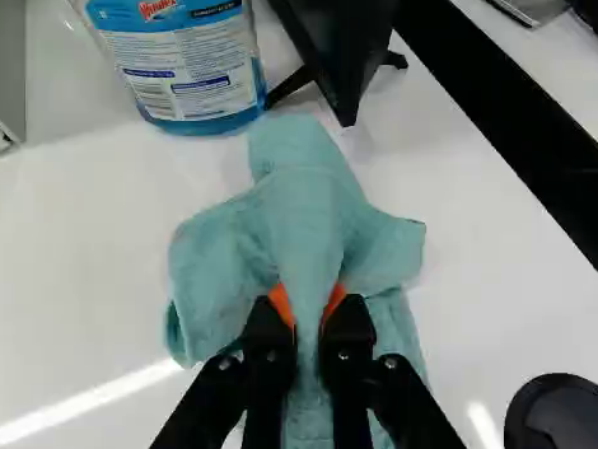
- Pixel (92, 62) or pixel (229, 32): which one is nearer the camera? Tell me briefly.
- Looks like pixel (229, 32).
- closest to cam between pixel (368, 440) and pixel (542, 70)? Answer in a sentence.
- Pretty sure it's pixel (368, 440).
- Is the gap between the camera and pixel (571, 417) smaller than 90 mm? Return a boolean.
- False
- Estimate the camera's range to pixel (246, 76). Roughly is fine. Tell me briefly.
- Somewhere near 243 mm.
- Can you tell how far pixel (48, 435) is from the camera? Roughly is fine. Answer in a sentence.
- That's 183 mm.
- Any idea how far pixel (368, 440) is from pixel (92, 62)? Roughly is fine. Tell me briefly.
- Around 412 mm.
